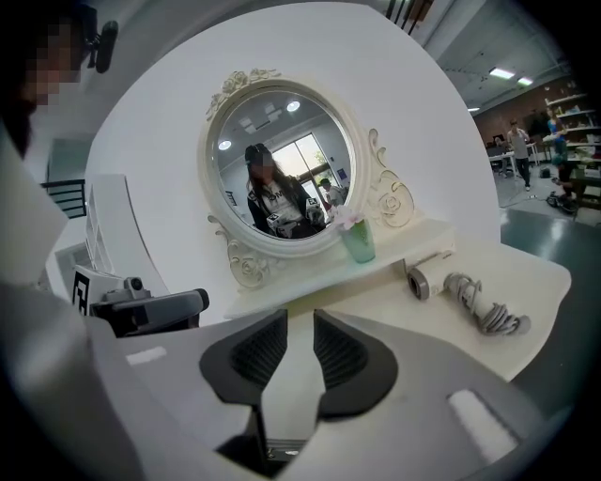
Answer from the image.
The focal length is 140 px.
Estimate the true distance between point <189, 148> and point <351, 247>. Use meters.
0.669

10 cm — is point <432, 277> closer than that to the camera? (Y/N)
N

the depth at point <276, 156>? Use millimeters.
426

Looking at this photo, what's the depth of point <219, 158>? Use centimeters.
43.0

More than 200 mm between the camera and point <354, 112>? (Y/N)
Y

